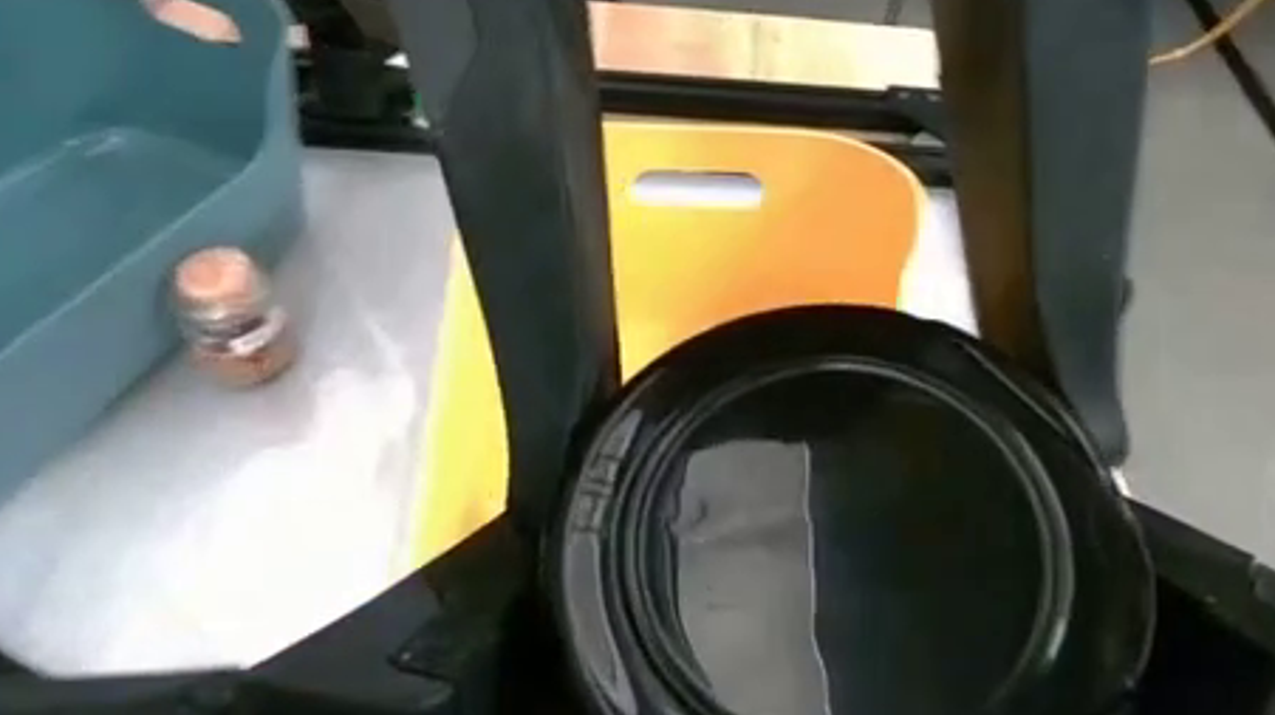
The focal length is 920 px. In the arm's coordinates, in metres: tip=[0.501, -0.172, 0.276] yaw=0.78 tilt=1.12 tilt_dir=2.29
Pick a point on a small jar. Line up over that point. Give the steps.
Small jar: pixel (227, 309)
Going straight down, the gripper lands at: (825, 487)
Gap right in the picture: about -0.206 m
Gap up in the picture: about 0.215 m
Picture right, in the arm's axes = (cos(yaw), sin(yaw)) = (cos(0.78), sin(0.78)) = (0.711, 0.703)
Picture up, in the arm's axes = (-sin(yaw), cos(yaw)) = (-0.703, 0.711)
Move = gap right * picture right + gap up * picture up = -0.206 * (0.711, 0.703) + 0.215 * (-0.703, 0.711) = (-0.298, 0.008) m
Goal = tip + move = (0.501, -0.172) + (-0.298, 0.008) = (0.203, -0.164) m
Distance to move = sqrt((-0.298)^2 + 0.008^2) = 0.298 m
Lined up to begin with (within 0.02 m)? 0.298 >= 0.02, so no
